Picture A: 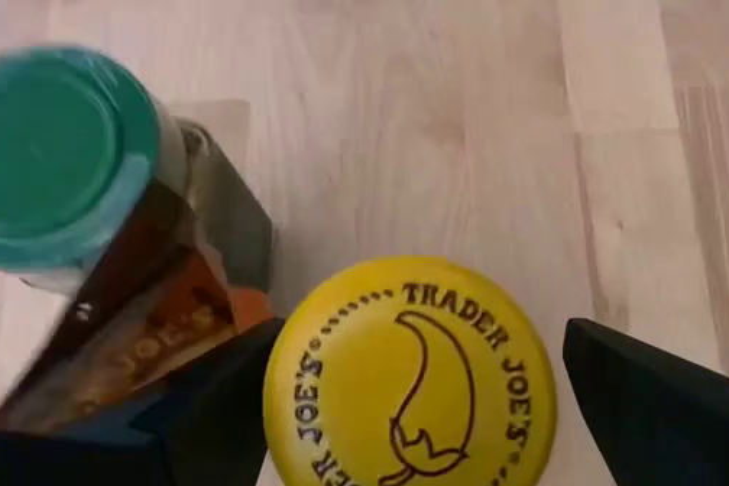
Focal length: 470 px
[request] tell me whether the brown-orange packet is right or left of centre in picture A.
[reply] left
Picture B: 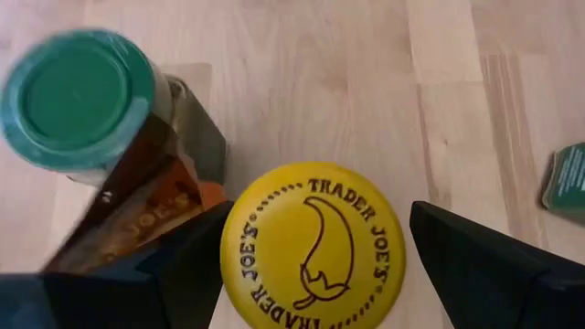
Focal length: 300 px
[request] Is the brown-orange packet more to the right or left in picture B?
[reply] left
